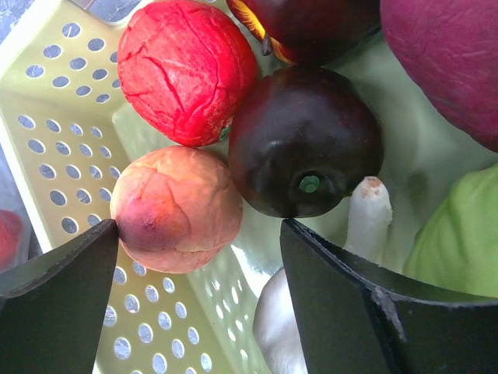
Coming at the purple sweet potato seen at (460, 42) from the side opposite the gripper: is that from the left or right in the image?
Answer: right
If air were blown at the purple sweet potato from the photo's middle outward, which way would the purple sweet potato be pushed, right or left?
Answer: right
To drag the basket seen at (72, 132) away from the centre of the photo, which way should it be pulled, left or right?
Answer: left
